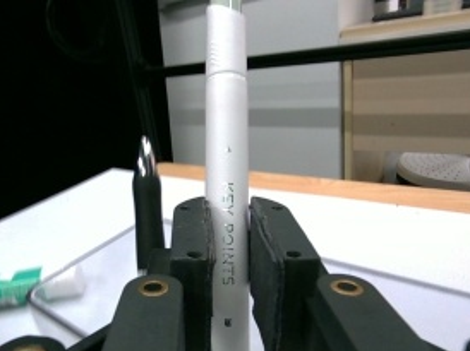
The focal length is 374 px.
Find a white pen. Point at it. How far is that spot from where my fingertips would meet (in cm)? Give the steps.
Where the fingertips would meet: pixel (226, 226), depth ≈ 11.2 cm
White pen: pixel (225, 223), depth ≈ 9.9 cm
Ahead = object depth − fingertip depth = 9.9 − 11.2 = -1.3 cm
Right of the fingertips ≈ -0.1 cm
Down from the fingertips ≈ -0.2 cm
Distance = √(ahead² + right² + down²) = √((-1.3)² + (-0.1)² + (-0.2)²) = 1.3 cm
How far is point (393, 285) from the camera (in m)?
0.246
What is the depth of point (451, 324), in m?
0.209
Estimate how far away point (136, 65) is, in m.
1.371
